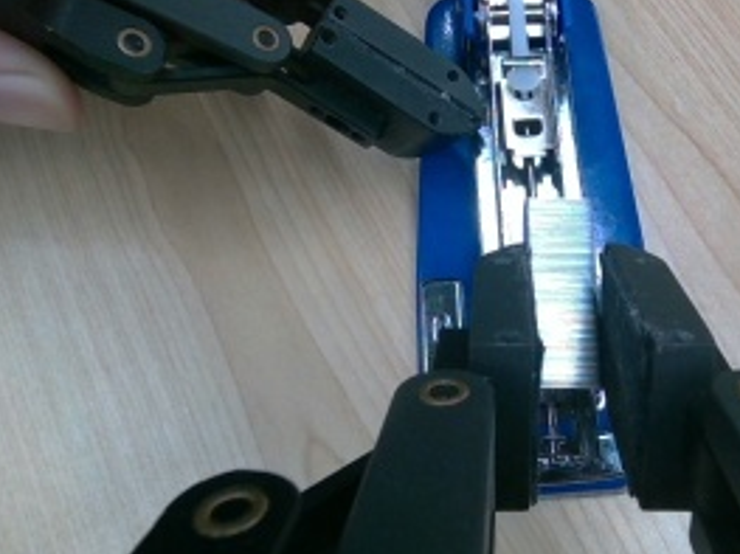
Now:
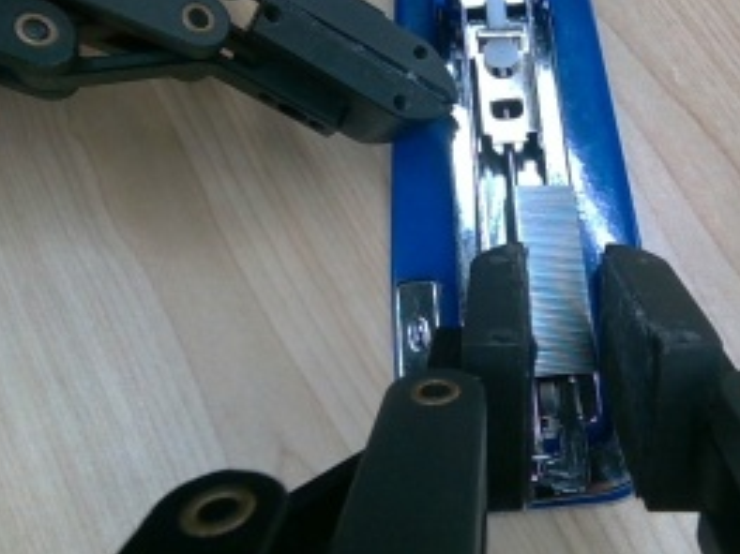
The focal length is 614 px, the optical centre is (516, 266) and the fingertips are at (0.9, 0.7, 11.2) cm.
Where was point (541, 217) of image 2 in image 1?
[557, 228]
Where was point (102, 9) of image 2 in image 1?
[189, 28]
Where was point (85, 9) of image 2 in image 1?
[174, 28]
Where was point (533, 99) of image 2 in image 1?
[550, 119]
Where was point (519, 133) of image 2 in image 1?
[538, 149]
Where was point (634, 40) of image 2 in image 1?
[640, 73]
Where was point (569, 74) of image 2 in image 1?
[582, 101]
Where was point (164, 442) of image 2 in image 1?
[200, 428]
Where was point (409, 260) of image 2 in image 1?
[433, 264]
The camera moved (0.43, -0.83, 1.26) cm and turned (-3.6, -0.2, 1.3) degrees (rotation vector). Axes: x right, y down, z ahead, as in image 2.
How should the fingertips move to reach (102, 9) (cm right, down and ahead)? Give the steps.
In image 1: (189, 28)
Lens distortion: small
Without the rotation = (189, 28) rotated by (3.6, 0.2, -1.3) degrees = (177, -9)
Disparity in x = 177 - 102 = 75 px
Pixels from centre = 177 - 516 = -339 px
Depth = (focal length · move right - pixels from centre · move ahead) / disparity = (614 · 0.43 - (-339) · 1.26) / 75 = (264.02 - (-427.14)) / 75 = 691.16 / 75 = 9.2 cm
Right of the camera = (x - centre x) · depth / focal length = (102 - 516) · 9.2 / 614 = -6.2 cm
Down from the camera = (y - centre y) · depth / focal length = (9 - 266) · 9.2 / 614 = -3.9 cm
Offset = (right, down, depth) - fingertips = (-6.2, -3.9, 9.2) - (0.9, 0.7, 11.2) = (-7.1, -4.6, -2.0) cm
If I closed now, would that point be between the fingertips? no
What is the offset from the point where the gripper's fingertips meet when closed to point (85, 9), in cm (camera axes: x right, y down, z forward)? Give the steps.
In image 1: (174, 28)
Lens distortion: small
Without the rotation = (174, 28) rotated by (3.6, 0.2, -1.3) degrees = (162, -9)
Disparity in x = 162 - 85 = 77 px
Pixels from centre = 162 - 516 = -354 px
Depth = (focal length · move right - pixels from centre · move ahead) / disparity = (614 · 0.43 - (-354) · 1.26) / 77 = (264.02 - (-446.04)) / 77 = 710.06 / 77 = 9.2 cm
Right of the camera = (x - centre x) · depth / focal length = (85 - 516) · 9.2 / 614 = -6.5 cm
Down from the camera = (y - centre y) · depth / focal length = (9 - 266) · 9.2 / 614 = -3.9 cm
Offset = (right, down, depth) - fingertips = (-6.5, -3.9, 9.2) - (0.9, 0.7, 11.2) = (-7.4, -4.6, -2.0) cm
If I closed now, would that point be between the fingertips? no
